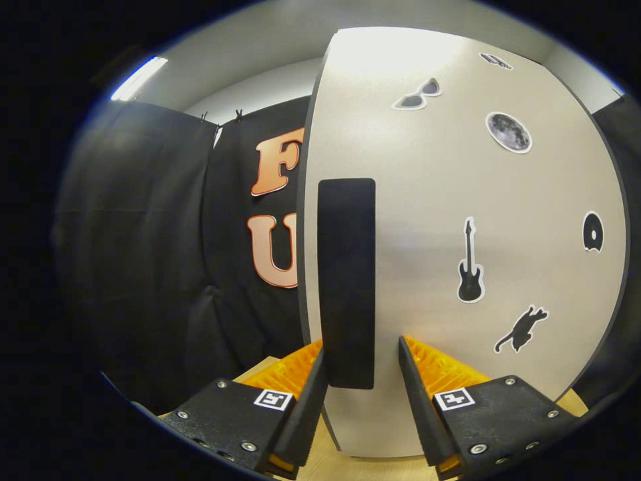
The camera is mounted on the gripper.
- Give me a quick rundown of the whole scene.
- A two-fingered gripper with orange inner pads is positioned at a dark vertical handle on a light panel decorated with stickers, including a guitar, a moon and a cat. Black curtains hang behind it, with big orange letters on them. A ceiling light shows at the upper left.
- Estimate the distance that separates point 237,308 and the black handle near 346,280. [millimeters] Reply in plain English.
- ~978mm
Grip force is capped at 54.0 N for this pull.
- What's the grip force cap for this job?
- 54.0 N
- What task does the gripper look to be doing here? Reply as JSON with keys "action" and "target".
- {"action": "grasp", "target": "black handle on the light-colored panel"}
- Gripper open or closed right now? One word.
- Open
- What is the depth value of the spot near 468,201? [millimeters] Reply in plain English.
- About 122mm from the camera.
